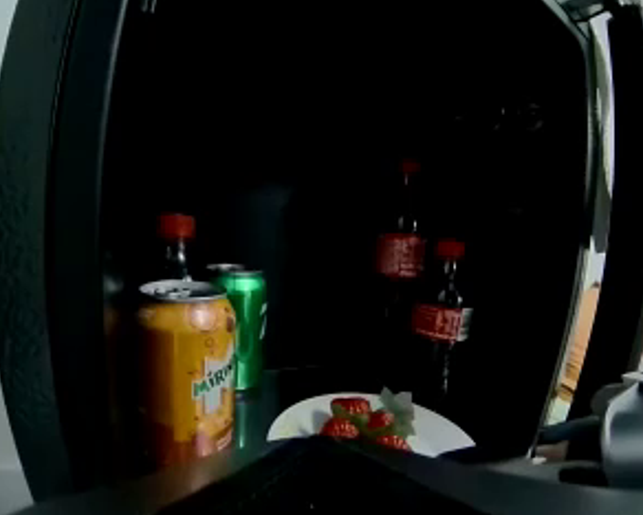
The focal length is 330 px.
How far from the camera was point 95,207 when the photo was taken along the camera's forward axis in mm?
81

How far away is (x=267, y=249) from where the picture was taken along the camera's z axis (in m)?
0.399

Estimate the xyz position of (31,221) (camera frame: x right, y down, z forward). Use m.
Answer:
(-0.080, -0.011, 0.073)

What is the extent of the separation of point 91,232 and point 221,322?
0.110 meters

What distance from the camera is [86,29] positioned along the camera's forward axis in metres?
0.071

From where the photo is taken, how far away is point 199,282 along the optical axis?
0.215m

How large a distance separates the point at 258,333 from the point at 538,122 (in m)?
0.311

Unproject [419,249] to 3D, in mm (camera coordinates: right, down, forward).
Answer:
(101, -8, 337)

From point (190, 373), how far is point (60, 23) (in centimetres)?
16.6

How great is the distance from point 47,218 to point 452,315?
30.0 centimetres

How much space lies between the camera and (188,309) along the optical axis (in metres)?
0.170

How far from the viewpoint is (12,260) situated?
72mm

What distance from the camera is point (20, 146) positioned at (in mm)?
69

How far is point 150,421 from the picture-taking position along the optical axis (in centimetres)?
16.6

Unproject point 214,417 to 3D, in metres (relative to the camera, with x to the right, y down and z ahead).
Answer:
(-0.064, 0.097, 0.182)

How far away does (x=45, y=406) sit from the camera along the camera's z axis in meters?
0.080

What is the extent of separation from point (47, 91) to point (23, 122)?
1.1 centimetres
